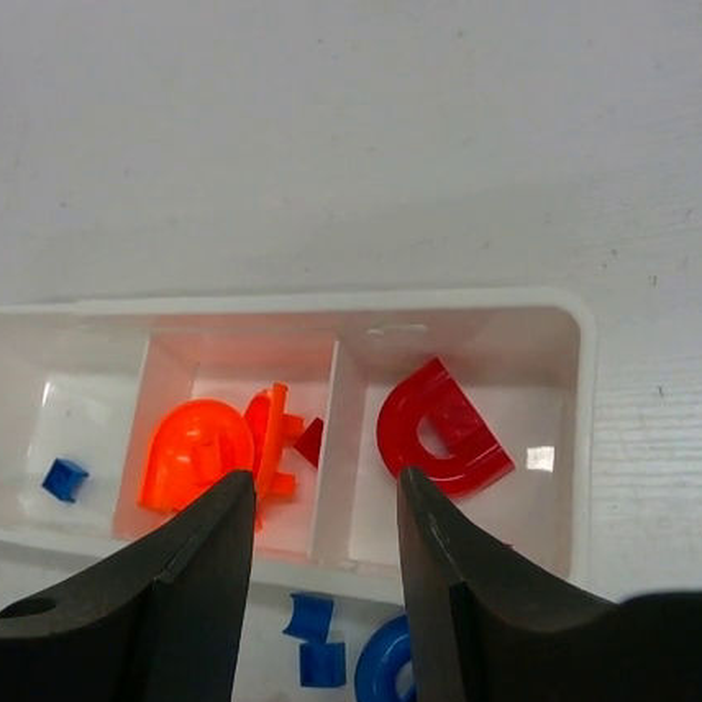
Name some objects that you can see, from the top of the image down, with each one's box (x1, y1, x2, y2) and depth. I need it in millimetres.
- red plastic piece: [377, 359, 515, 497], 239 mm
- orange plastic part: [244, 382, 303, 500], 246 mm
- orange plastic part: [138, 399, 254, 513], 270 mm
- red plastic piece: [292, 418, 323, 467], 262 mm
- blue cube: [43, 458, 89, 504], 310 mm
- blue cube: [299, 643, 346, 687], 246 mm

